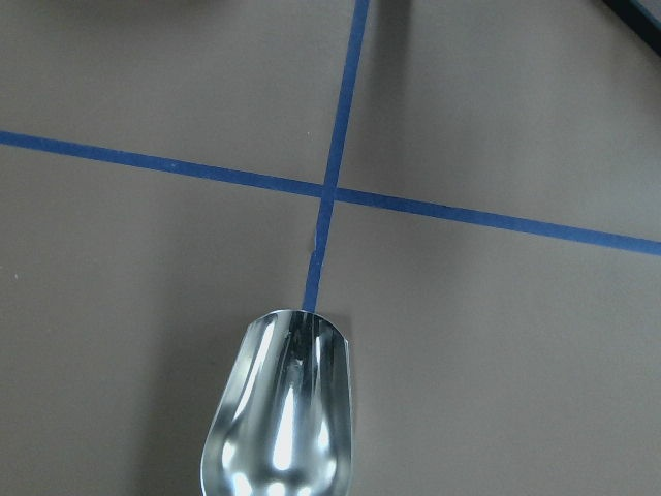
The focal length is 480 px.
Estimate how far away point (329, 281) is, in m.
0.352
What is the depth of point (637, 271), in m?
0.350
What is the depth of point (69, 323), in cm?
35.3
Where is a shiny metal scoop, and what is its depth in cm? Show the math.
Pixel: (279, 439)
Edges: (220, 403), (350, 403)
Size in pixels = 350 - 220 = 130 px
Physical size: about 8.8 cm
Distance = focal length * physical size / size in pixels = 480 * 8.8 / 130 = 32.5 cm
